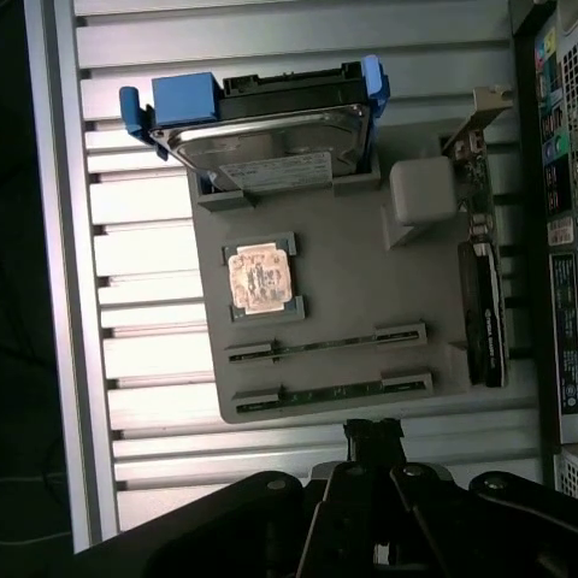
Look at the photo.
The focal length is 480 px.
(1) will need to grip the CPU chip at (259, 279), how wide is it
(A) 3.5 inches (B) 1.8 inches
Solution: B
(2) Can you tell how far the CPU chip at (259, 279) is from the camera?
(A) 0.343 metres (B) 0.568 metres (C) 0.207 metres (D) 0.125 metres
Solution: A
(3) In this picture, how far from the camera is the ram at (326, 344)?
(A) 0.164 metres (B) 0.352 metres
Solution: B
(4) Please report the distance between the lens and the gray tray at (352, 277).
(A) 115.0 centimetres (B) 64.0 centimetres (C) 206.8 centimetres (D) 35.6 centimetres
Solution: D
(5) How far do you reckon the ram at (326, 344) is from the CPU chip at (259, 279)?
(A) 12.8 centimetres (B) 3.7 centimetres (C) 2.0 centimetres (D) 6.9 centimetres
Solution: D
